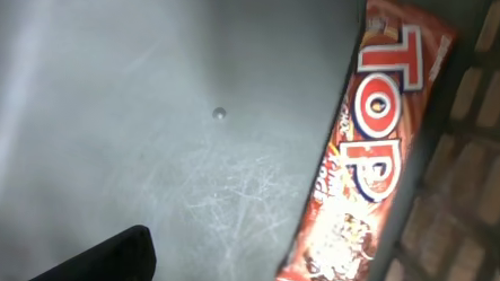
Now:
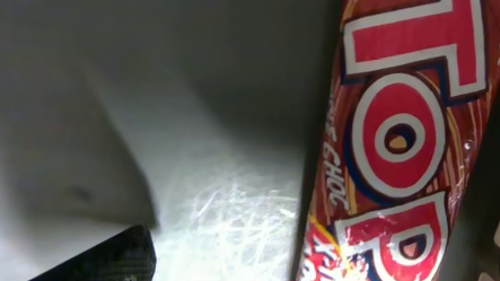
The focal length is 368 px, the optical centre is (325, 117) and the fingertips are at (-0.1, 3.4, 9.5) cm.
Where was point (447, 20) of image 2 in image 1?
[405, 53]
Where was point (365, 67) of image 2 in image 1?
[365, 68]
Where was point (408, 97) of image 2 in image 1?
[383, 85]
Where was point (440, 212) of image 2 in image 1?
[396, 152]
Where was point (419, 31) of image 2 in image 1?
[391, 55]
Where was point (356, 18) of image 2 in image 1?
[365, 46]
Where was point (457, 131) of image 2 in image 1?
[407, 108]
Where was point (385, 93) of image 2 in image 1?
[373, 81]
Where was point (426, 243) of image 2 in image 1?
[386, 168]
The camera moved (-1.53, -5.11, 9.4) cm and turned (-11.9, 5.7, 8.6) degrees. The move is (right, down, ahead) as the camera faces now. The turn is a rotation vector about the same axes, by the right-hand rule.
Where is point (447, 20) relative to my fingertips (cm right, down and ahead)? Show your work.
Match in image 1: (405, 53)
Lens distortion: small
Corrected for the turn = (405, 53) rotated by (11.9, -5.7, -8.6) degrees = (354, -37)
Disparity in x = 354 - 447 = -93 px
Pixels from centre = 354 - 325 = 29 px
Depth = (focal length * move right - pixels from centre * move ahead) / disparity = (368 * (-1.53) - 29 * 9.4) / (-93) = (-563.04 - 272.6) / (-93) = -835.64 / (-93) = 9.0 cm
Right of the camera = (x - centre x) * depth / focal length = (447 - 325) * 9.0 / 368 = 3.0 cm
Down from the camera = (y - centre y) * depth / focal length = (20 - 117) * 9.0 / 368 = -2.4 cm
Offset = (right, down, depth) - fingertips = (3.0, -2.4, 9.0) - (-0.1, 3.4, 9.5) = (3.1, -5.8, -0.5) cm
Between the fingers? no
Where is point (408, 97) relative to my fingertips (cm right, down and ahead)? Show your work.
Match in image 1: (383, 85)
Lens distortion: small
Corrected for the turn = (383, 85) rotated by (11.9, -5.7, -8.6) degrees = (336, 0)
Disparity in y = 0 - 97 = -97 px
Pixels from centre = 0 - 117 = -117 px
Depth = (focal length * move down - pixels from centre * move ahead) / disparity = (368 * (-5.11) - (-117) * 9.4) / (-97) = (-1880.48 - (-1099.8)) / (-97) = -780.68 / (-97) = 8.0 cm
Right of the camera = (x - centre x) * depth / focal length = (408 - 325) * 8.0 / 368 = 1.8 cm
Down from the camera = (y - centre y) * depth / focal length = (97 - 117) * 8.0 / 368 = -0.4 cm
Offset = (right, down, depth) - fingertips = (1.8, -0.4, 8.0) - (-0.1, 3.4, 9.5) = (1.9, -3.8, -1.5) cm
Between the fingers? no
